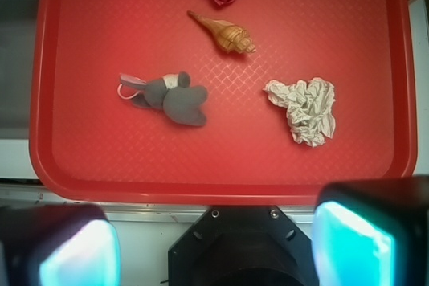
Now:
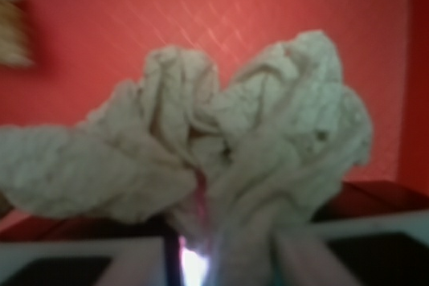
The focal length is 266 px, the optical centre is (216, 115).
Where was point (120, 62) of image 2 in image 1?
[275, 54]
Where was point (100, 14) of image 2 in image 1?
[267, 36]
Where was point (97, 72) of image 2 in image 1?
[266, 58]
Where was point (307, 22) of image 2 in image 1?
[347, 39]
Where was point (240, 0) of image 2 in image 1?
[320, 30]
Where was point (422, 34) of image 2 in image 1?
[398, 41]
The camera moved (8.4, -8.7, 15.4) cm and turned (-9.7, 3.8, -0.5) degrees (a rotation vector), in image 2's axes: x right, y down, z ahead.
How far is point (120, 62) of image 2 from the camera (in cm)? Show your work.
In image 1: (275, 54)
Lens distortion: small
Corrected for the turn = (275, 54) rotated by (9.7, -3.8, 0.5) degrees = (260, 6)
Shift in x = 260 - 120 = 140 px
Pixels from centre = 260 - 216 = 44 px
Depth = (focal length * move right - pixels from centre * move ahead) / shift = (266 * 8.4 - 44 * 15.4) / 140 = (2234.4 - 677.6) / 140 = 1556.8 / 140 = 11.1 cm
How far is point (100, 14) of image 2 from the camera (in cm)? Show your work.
In image 1: (267, 36)
Lens distortion: small
Corrected for the turn = (267, 36) rotated by (9.7, -3.8, 0.5) degrees = (253, -15)
Shift in x = 253 - 100 = 153 px
Pixels from centre = 253 - 216 = 37 px
Depth = (focal length * move right - pixels from centre * move ahead) / shift = (266 * 8.4 - 37 * 15.4) / 153 = (2234.4 - 569.8) / 153 = 1664.6 / 153 = 10.9 cm
